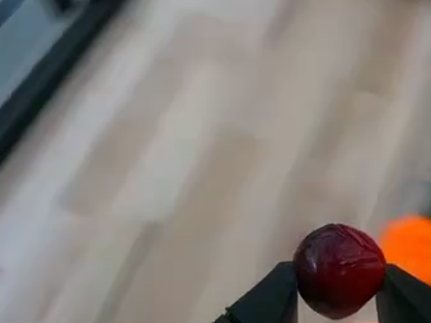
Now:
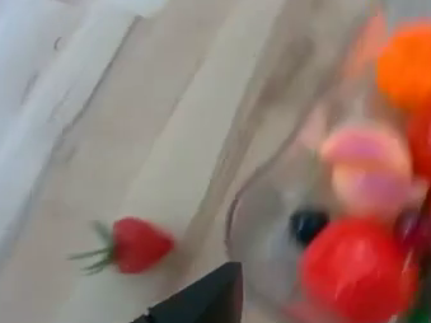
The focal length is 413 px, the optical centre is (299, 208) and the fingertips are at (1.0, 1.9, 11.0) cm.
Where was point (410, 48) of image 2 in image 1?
[403, 240]
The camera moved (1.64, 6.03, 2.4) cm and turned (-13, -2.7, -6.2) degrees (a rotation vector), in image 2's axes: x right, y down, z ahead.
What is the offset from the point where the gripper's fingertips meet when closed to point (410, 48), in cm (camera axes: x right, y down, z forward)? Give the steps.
Match in image 1: (403, 240)
Lens distortion: small
Without the rotation = (403, 240) rotated by (13, 2.7, 6.2) degrees = (426, 158)
Shift in y = 158 − 48 = 110 px
Pixels from centre = 158 − 208 = -50 px
Depth = (focal length × move down − pixels from centre × move ahead) ÷ shift = (413 × 6.03 − (-50) × 2.4) ÷ 110 = (2490.39 − (-120)) ÷ 110 = 2610.39 ÷ 110 = 23.7 cm
Right of the camera = (x − centre x) × depth ÷ focal length = (410 − 299) × 23.7 ÷ 413 = 6.4 cm
Down from the camera = (y − centre y) × depth ÷ focal length = (48 − 208) × 23.7 ÷ 413 = -9.2 cm
Offset = (right, down, depth) − fingertips = (6.4, -9.2, 23.7) − (1.0, 1.9, 11.0) = (5.4, -11.1, 12.7) cm
Between the fingers? no
